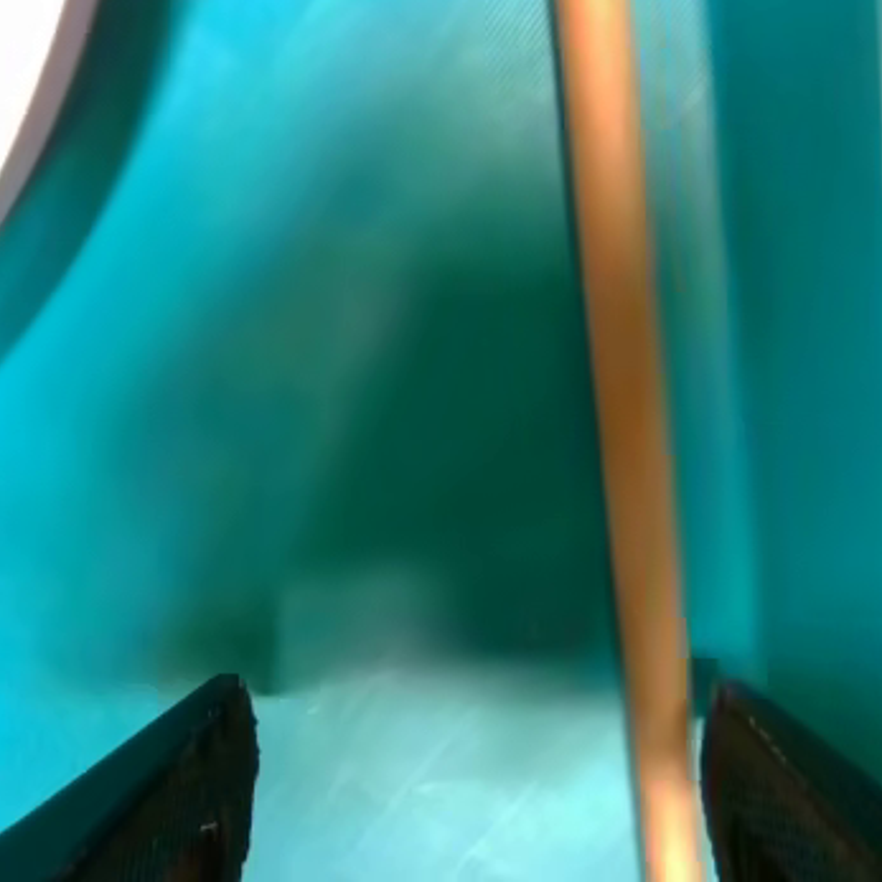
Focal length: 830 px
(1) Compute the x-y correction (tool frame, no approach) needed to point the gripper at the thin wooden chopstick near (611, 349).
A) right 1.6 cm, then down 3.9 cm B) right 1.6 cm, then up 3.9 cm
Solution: B) right 1.6 cm, then up 3.9 cm
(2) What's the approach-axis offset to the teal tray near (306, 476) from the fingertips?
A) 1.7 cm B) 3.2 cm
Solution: A) 1.7 cm
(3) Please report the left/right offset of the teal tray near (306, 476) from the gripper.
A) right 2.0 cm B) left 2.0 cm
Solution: B) left 2.0 cm
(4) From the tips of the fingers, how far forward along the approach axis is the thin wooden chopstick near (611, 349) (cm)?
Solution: 1.7 cm.
